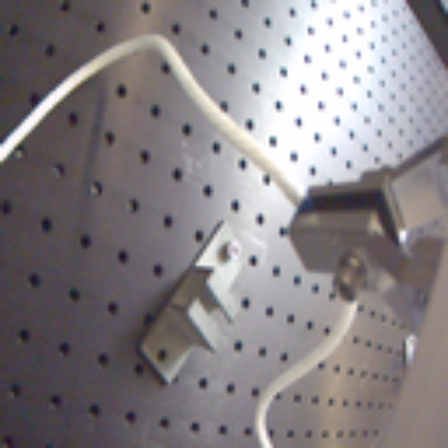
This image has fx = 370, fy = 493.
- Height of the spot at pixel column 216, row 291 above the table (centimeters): 2.8
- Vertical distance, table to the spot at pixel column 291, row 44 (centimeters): 0.0
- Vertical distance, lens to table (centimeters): 21.5
